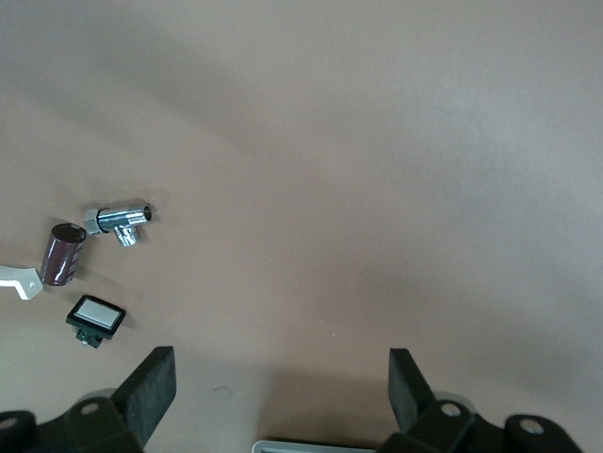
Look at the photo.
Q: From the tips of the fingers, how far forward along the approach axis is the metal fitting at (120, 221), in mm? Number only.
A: 182
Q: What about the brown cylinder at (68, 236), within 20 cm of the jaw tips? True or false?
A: false
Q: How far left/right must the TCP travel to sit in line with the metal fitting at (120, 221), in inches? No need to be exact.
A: left: 6
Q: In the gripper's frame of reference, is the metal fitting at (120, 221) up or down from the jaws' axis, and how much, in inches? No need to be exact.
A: up: 2
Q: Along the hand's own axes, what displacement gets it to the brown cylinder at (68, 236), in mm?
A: left: 218, up: 40 and forward: 189
